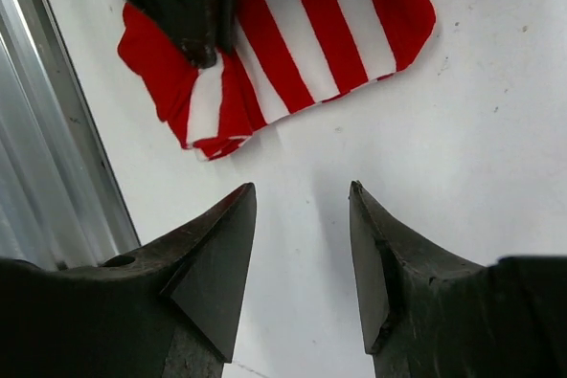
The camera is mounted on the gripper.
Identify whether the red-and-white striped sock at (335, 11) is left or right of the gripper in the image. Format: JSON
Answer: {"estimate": "right"}
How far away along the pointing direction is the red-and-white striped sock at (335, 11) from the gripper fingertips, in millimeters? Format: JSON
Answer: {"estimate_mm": 80}
